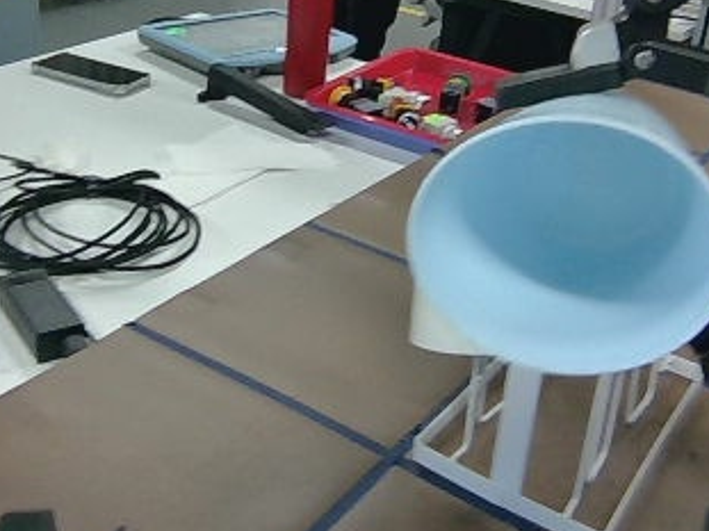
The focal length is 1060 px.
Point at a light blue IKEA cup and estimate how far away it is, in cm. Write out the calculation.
Location: (568, 238)
Edges: (563, 99), (577, 374)
Size in pixels = √((577 - 563)² + (374 - 99)²) = 275 px
Physical size ≈ 7.8 cm
Distance = focal length · physical size / size in pixels = 1060 · 7.8 / 275 = 30.1 cm
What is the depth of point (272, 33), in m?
1.654
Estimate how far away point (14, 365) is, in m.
0.879
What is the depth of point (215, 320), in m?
0.830
